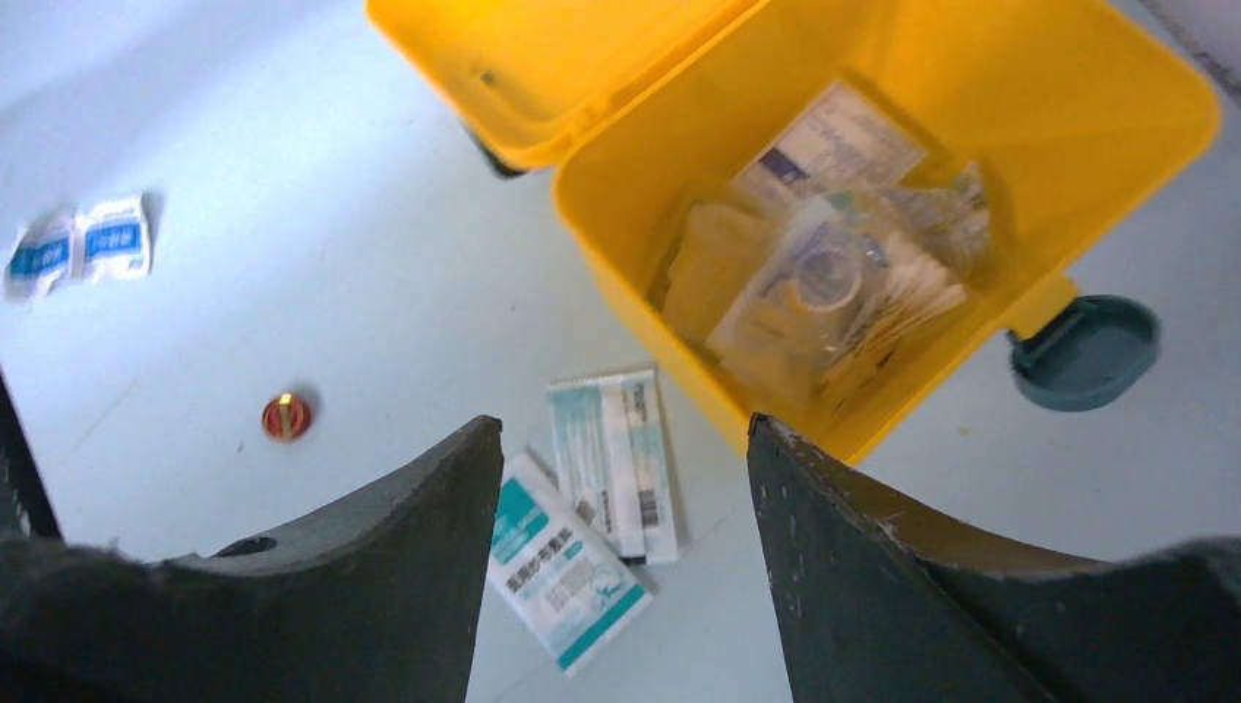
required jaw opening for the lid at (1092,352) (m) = 0.03
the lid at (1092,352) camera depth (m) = 0.21
